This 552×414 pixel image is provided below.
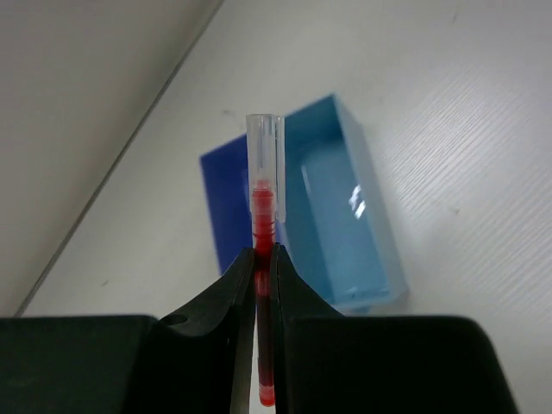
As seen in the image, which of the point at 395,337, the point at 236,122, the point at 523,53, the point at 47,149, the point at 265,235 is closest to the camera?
the point at 395,337

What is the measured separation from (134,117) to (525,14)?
483 millimetres

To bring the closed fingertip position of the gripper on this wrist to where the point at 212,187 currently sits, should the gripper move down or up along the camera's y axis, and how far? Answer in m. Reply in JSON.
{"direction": "up", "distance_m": 0.041}

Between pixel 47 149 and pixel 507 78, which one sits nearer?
pixel 507 78

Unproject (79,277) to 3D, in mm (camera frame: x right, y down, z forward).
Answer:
(-321, 110, 549)

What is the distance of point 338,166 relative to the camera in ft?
1.116

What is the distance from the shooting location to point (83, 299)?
1.761 feet

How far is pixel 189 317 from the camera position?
0.074m

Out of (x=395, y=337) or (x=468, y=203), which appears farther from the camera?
(x=468, y=203)

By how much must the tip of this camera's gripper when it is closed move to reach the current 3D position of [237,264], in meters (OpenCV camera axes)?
(-0.009, 0.000, -0.030)

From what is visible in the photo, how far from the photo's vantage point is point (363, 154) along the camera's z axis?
1.012 ft

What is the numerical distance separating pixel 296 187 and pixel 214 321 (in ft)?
0.899

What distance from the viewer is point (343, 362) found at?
0.031 m

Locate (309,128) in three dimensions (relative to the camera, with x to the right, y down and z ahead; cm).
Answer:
(3.0, -7.7, 32.3)

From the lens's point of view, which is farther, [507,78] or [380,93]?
[380,93]

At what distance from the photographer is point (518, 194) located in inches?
10.43

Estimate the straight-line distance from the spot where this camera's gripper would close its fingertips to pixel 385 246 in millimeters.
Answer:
155

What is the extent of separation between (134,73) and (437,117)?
39.2 centimetres

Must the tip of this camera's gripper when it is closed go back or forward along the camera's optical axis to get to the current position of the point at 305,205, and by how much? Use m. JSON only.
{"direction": "forward", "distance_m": 0.192}

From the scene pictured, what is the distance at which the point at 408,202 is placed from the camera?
1.005 ft

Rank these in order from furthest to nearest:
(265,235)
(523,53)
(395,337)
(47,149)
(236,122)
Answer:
(47,149) → (236,122) → (523,53) → (265,235) → (395,337)

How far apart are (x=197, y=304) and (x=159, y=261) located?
15.72 inches

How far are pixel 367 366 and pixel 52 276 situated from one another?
70.0 cm

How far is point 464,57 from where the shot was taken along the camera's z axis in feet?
0.967

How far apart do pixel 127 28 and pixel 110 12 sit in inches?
1.02

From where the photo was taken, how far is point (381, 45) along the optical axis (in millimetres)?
334

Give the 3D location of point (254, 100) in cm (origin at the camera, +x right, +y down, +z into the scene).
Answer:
(-2.7, -13.0, 40.5)
